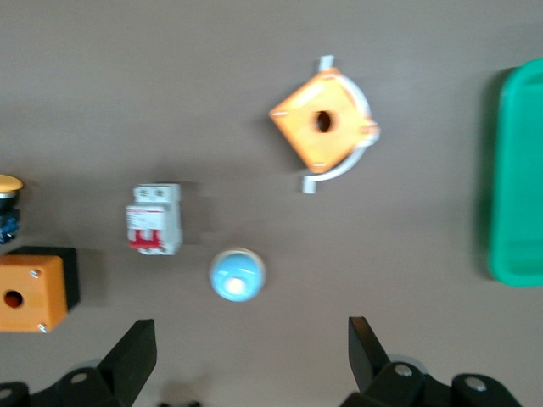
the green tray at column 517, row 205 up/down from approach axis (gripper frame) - up 30 millimetres
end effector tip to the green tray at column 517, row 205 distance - 405 millimetres
